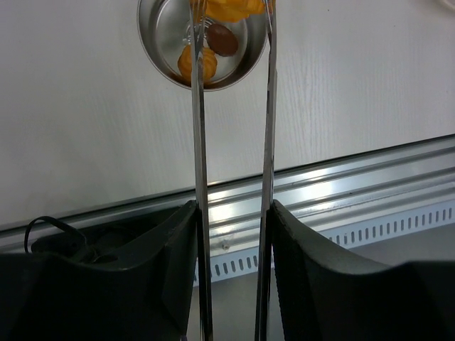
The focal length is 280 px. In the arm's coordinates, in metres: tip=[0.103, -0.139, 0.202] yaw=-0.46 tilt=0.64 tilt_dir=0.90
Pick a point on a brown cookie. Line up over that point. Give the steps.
Brown cookie: pixel (222, 40)
Spot straight below the gripper: (210, 148)
Error right in the image: about 0.014 m
Error up in the image: about 0.116 m
Image right, in the arm's axes = (cos(yaw), sin(yaw)) = (cos(-0.46), sin(-0.46)) = (0.896, -0.444)
Image up, in the arm's axes = (-sin(yaw), cos(yaw)) = (0.444, 0.896)
Move = error right * image right + error up * image up = 0.014 * (0.896, -0.444) + 0.116 * (0.444, 0.896) = (0.064, 0.098) m
New position = tip + move = (0.103, -0.139) + (0.064, 0.098) = (0.167, -0.041) m
Length of the move = sqrt(0.064^2 + 0.098^2) = 0.117 m
Lined up to begin with (within 0.02 m)? 0.117 >= 0.02, so no
